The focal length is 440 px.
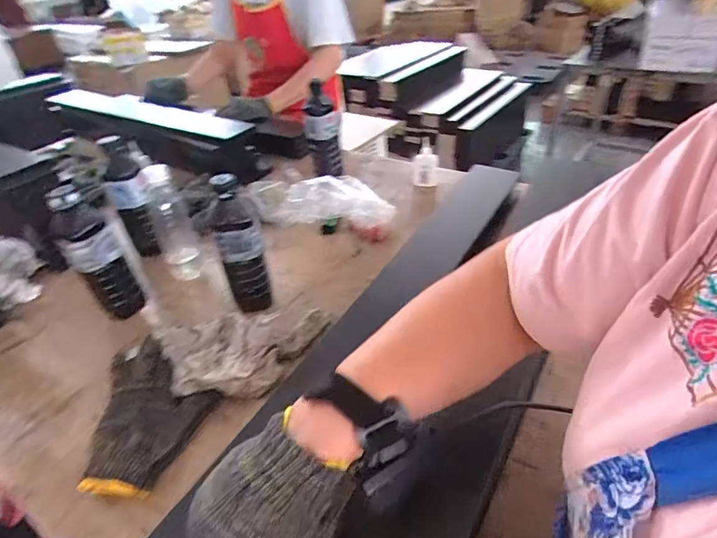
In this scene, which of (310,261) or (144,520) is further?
(310,261)

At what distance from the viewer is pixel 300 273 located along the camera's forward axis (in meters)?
0.72

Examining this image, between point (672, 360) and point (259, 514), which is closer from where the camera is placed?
point (672, 360)

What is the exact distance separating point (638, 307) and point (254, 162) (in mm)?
907

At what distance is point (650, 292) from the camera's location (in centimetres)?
21.2

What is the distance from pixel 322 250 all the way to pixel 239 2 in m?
0.95

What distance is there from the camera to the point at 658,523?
18.4cm

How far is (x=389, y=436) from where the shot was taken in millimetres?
291

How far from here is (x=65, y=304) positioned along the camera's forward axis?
68.5cm

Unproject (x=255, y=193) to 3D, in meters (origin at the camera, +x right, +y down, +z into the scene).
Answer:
(-0.191, -0.139, 0.814)

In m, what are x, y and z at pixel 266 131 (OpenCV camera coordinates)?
(-0.217, -0.322, 1.030)

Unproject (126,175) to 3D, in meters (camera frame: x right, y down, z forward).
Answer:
(-0.376, -0.152, 0.713)

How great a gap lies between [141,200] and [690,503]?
763 millimetres

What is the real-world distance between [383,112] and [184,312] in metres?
1.93

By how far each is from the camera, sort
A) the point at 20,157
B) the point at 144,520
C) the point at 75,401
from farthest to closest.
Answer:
the point at 20,157 → the point at 75,401 → the point at 144,520

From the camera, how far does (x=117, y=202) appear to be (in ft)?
2.37

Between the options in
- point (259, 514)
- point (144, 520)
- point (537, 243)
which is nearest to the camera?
point (259, 514)

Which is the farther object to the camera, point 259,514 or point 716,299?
point 259,514

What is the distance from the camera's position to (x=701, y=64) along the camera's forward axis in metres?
1.83

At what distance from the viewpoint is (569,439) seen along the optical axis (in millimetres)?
258

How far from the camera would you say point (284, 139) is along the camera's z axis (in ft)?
3.40

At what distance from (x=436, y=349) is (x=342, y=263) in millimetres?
428

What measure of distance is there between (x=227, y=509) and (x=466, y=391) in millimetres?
172
